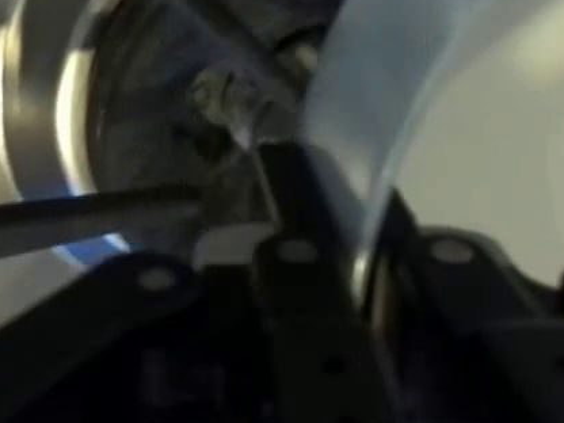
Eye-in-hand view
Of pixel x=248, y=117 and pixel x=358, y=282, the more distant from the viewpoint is pixel x=248, y=117.
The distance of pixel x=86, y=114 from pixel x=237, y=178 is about 0.049 m.
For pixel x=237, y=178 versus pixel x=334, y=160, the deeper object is pixel x=237, y=178.
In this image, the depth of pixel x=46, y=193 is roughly 0.294 m.
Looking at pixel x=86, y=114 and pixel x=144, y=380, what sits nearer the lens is pixel x=144, y=380.
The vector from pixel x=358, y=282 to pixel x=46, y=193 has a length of 0.178 m.
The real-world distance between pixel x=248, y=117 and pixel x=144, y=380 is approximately 0.174 m.
